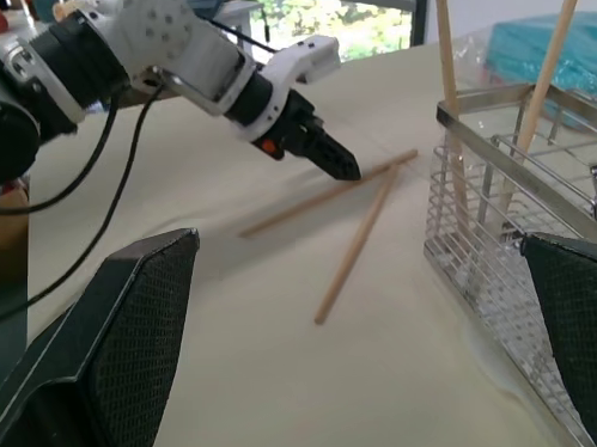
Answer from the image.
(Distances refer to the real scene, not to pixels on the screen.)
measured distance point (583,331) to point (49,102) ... 317mm.
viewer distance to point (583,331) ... 81mm.
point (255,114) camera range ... 391mm.
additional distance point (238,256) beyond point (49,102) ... 104mm.
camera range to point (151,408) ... 73mm.
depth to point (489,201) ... 291mm.
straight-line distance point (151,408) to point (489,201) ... 262mm.
